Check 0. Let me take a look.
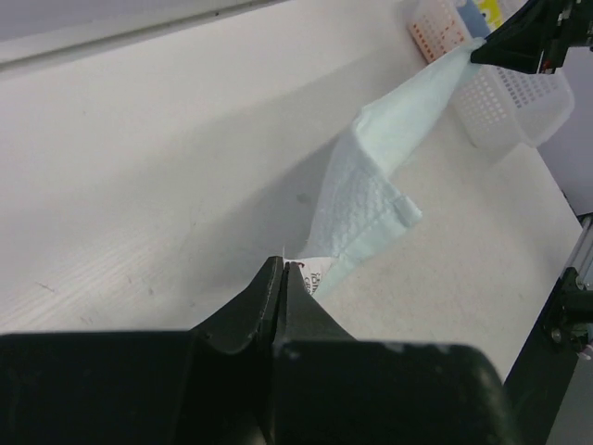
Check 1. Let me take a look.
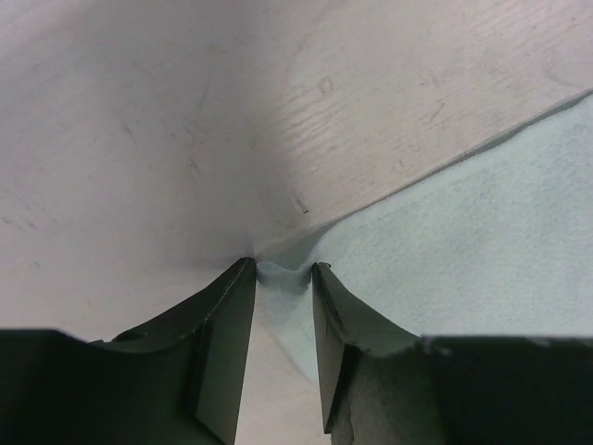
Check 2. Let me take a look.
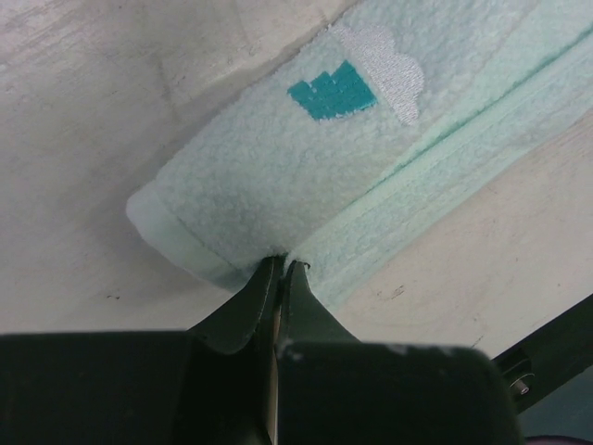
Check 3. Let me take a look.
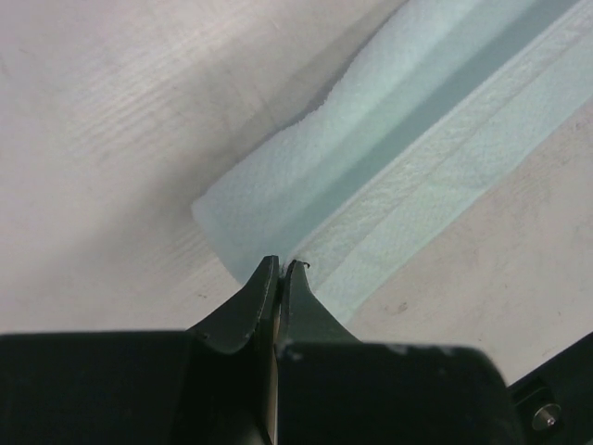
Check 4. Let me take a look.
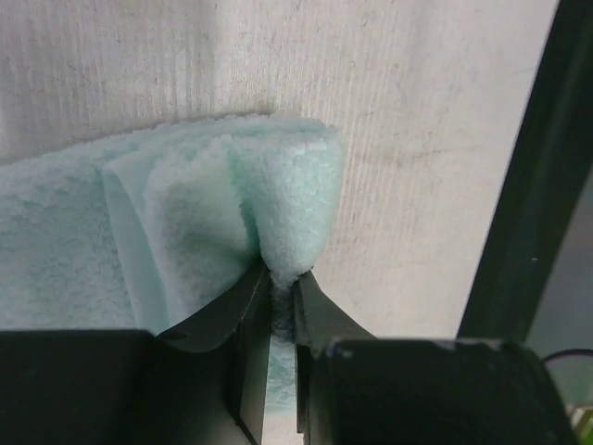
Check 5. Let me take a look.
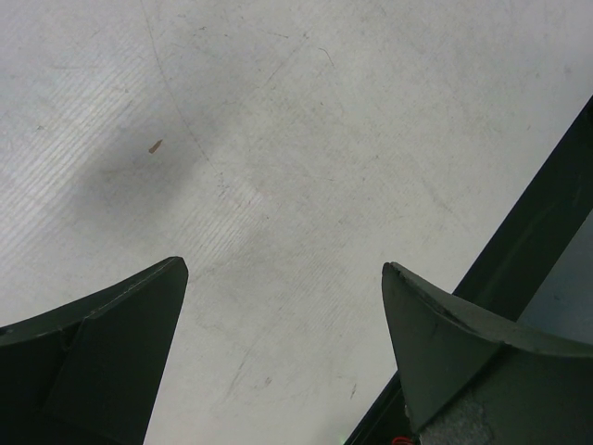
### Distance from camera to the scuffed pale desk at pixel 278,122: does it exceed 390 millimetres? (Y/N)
N

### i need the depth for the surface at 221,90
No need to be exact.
271 millimetres

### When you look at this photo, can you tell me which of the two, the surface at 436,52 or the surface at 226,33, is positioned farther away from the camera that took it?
The surface at 436,52

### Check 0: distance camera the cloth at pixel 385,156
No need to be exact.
305 millimetres

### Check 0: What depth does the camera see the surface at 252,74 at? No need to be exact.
480 millimetres

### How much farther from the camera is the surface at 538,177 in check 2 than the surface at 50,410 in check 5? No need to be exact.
115 millimetres

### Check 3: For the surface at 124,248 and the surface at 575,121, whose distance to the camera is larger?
The surface at 575,121

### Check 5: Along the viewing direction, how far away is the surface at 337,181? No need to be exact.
328 millimetres

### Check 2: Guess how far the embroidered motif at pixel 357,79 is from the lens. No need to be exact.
122 millimetres

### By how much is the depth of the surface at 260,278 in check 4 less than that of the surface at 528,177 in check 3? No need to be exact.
121 millimetres

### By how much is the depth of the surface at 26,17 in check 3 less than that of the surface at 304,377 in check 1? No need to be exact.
53 millimetres

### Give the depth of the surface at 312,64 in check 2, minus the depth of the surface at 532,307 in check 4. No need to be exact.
-252 millimetres

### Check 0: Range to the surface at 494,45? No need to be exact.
447 millimetres

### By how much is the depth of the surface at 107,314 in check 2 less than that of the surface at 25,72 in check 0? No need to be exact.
211 millimetres

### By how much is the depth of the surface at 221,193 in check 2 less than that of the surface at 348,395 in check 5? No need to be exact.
263 millimetres

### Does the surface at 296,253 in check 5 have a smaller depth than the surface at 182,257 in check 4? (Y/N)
N

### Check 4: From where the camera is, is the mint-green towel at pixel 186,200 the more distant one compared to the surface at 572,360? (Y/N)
N

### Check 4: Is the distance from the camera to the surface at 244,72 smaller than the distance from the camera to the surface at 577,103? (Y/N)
Y

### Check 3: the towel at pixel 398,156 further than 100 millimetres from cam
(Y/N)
Y

